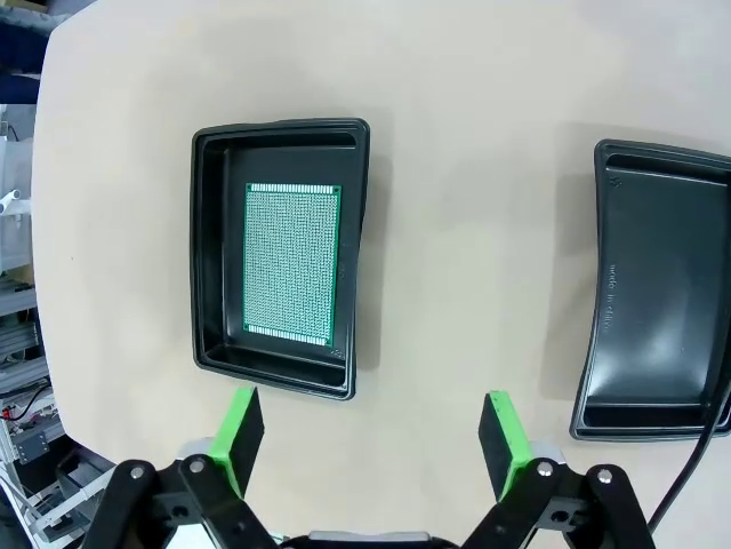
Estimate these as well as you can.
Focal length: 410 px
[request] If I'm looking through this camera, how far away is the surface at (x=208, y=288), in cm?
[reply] 30.9 centimeters
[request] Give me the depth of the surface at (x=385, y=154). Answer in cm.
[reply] 27.2 centimeters
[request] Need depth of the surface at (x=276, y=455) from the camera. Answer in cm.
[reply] 34.3 centimeters
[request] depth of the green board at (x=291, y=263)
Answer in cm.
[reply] 30.4 centimeters
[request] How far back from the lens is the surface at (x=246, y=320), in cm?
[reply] 32.5 centimeters
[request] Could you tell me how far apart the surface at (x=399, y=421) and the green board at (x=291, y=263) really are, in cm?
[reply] 14.6 centimeters
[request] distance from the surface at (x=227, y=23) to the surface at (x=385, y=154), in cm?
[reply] 19.1 centimeters
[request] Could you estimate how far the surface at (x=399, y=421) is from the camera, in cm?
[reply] 30.1 centimeters
